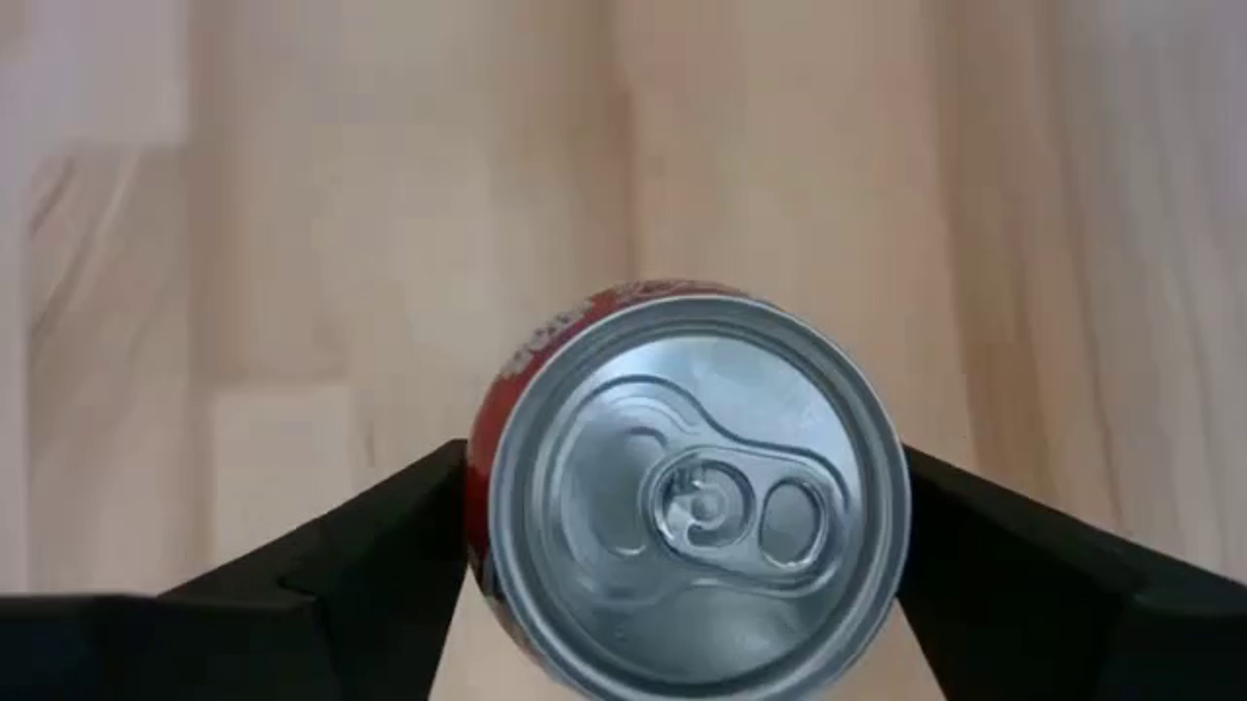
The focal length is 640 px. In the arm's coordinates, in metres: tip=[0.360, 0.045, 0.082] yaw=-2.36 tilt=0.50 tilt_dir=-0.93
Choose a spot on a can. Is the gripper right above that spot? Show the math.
Can: at (690, 478)
Where the gripper would land: (682, 462)
Gap right in the picture ≈ -0.004 m
Gap up in the picture ≈ -0.001 m
Picture right, in the arm's axes = (cos(yaw), sin(yaw)) = (cos(-2.36), sin(-2.36)) = (-0.710, -0.704)
Picture up, in the arm's axes = (-sin(yaw), cos(yaw)) = (0.704, -0.710)
Move = gap right × picture right + gap up × picture up = -0.004 × (-0.710, -0.704) + (-0.001) × (0.704, -0.710) = (0.002, 0.004) m
Goal = tip + move = (0.360, 0.045) + (0.002, 0.004) = (0.362, 0.049) m
Length of the move = √(0.002² + 0.004²) = 0.004 m
Lined up (within 0.02 m)? 0.004 < 0.02, so yes
